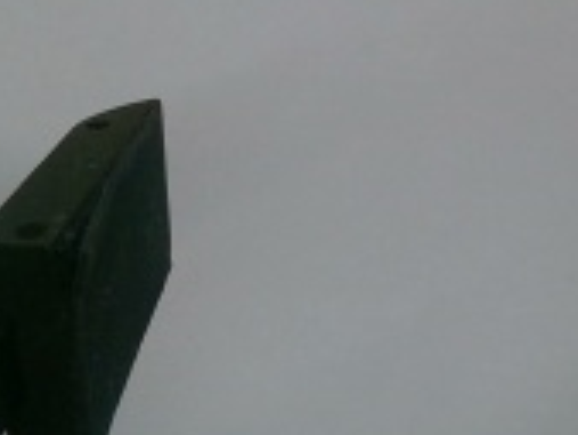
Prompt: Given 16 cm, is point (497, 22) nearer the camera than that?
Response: nope

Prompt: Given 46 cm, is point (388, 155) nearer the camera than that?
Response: yep

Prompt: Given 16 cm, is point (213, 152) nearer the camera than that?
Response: nope

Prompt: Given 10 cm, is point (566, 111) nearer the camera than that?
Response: nope

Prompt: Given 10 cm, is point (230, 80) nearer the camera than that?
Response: nope

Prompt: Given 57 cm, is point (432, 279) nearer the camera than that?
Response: yep

